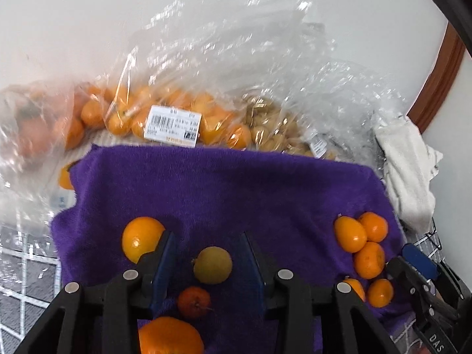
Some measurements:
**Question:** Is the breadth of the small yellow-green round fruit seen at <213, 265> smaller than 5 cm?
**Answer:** Yes

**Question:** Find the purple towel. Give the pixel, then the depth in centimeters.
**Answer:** <227, 187>, 18 cm

